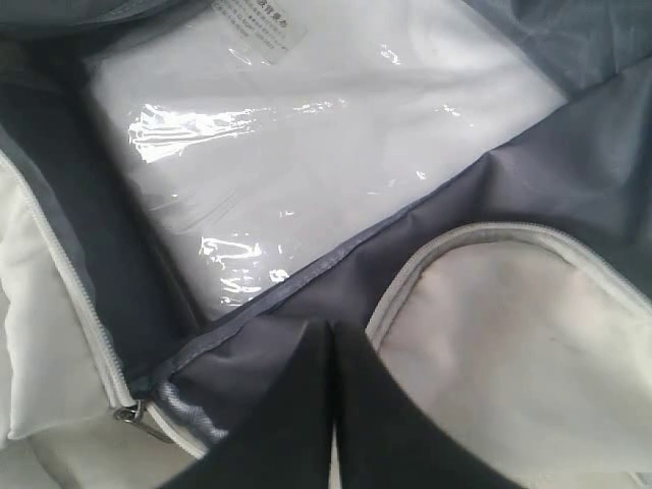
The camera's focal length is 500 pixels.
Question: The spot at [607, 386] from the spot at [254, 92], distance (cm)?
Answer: 22.6 cm

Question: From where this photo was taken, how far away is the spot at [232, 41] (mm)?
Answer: 293 mm

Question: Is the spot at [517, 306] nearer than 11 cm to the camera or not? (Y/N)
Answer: N

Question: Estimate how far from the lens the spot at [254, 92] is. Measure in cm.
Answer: 28.5 cm

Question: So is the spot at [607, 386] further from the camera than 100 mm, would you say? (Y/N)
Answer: Y

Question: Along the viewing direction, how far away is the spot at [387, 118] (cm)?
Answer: 26.3 cm

